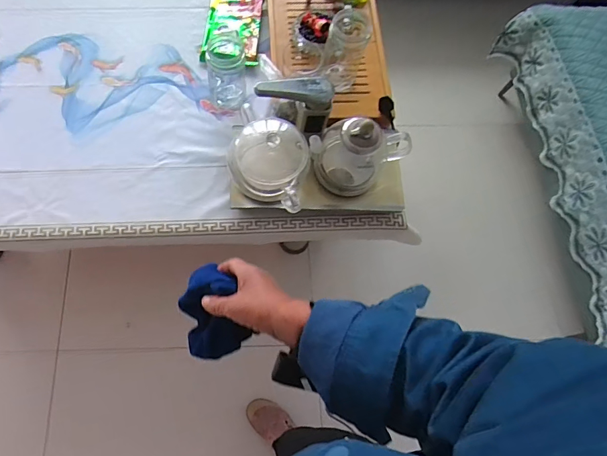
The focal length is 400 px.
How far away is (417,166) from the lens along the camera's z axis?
1.782 m

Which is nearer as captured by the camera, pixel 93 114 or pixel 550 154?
pixel 93 114

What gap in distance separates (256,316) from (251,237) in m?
0.453

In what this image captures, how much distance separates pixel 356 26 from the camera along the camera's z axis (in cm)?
88.2

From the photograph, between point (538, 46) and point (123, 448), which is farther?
point (538, 46)

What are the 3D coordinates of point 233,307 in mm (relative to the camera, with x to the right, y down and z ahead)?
(-79, 88, 442)

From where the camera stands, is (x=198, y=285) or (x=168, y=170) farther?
(x=168, y=170)

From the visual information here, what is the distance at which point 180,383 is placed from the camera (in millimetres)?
1258

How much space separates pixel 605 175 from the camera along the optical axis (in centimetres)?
116.6

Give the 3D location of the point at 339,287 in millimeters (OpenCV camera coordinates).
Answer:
(109, 190, 1308)

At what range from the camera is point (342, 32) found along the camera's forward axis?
35.37 inches

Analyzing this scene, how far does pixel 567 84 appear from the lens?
127.5 centimetres

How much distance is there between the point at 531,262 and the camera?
149.7 cm

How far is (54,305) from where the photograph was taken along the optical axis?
1191 mm

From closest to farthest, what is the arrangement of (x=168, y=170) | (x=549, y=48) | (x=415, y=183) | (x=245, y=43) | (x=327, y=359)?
(x=327, y=359) < (x=168, y=170) < (x=245, y=43) < (x=549, y=48) < (x=415, y=183)

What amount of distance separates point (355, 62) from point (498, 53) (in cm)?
84.2

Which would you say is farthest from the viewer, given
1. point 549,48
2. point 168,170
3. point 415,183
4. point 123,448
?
point 415,183

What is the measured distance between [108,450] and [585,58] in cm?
177.2

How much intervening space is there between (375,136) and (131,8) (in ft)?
2.540

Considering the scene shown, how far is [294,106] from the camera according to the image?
88.4cm

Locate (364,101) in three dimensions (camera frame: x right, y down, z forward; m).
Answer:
(0.136, -0.292, 0.958)

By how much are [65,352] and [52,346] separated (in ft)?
0.158

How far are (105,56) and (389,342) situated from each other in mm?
975
